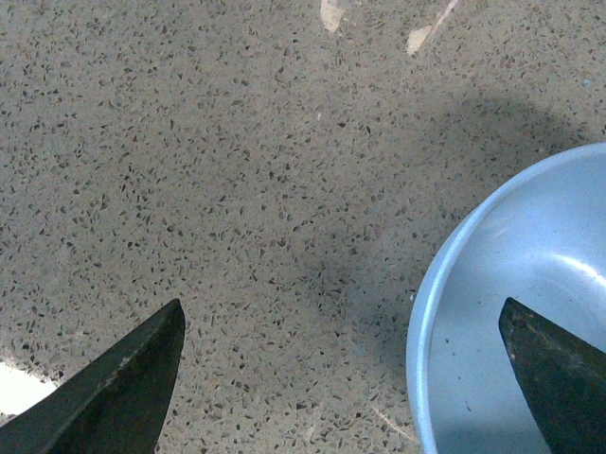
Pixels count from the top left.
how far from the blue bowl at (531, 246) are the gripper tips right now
About 101 mm.
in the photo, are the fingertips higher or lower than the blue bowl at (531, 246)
Lower.
